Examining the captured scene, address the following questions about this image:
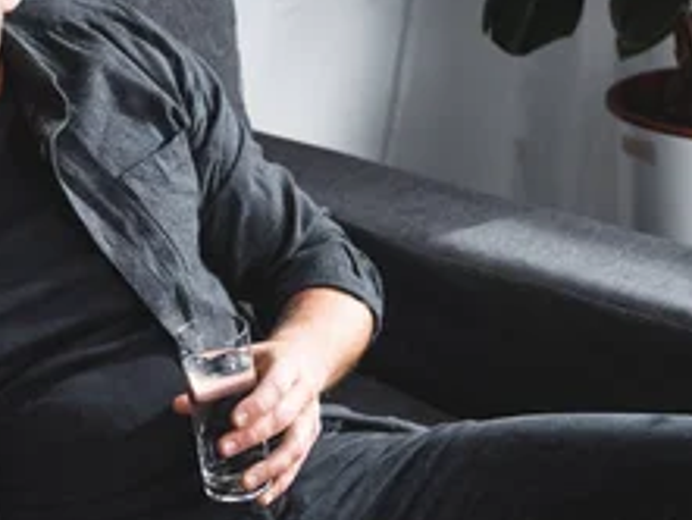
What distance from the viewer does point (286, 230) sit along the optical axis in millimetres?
2254

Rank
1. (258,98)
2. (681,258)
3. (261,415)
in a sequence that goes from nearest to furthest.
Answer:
(261,415)
(681,258)
(258,98)

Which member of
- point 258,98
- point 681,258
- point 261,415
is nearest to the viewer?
point 261,415

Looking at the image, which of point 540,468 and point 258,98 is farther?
point 258,98

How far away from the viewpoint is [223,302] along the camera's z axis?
2.16 metres

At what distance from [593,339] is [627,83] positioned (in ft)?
2.43

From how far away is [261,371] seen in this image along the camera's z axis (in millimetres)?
1993

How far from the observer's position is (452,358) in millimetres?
2466

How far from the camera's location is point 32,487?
198 cm

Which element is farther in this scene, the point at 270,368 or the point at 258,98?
the point at 258,98

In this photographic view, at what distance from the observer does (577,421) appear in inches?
82.9

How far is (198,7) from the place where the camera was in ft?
8.44

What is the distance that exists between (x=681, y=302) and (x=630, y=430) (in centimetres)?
27

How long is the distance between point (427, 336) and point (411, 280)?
6 cm

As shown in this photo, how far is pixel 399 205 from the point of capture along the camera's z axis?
2.55 meters

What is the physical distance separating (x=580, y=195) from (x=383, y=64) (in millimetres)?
350

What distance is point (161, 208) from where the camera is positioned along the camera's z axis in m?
2.13

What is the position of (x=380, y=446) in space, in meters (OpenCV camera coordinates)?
(0.03, 0.17, 2.14)

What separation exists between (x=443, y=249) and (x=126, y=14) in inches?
16.3

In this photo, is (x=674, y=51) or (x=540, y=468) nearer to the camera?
(x=540, y=468)

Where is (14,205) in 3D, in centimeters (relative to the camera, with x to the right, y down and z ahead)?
(-29, -5, 207)

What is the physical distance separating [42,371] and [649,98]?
1.20 metres

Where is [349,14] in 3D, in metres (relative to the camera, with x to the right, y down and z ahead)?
(0.00, -0.32, 3.15)
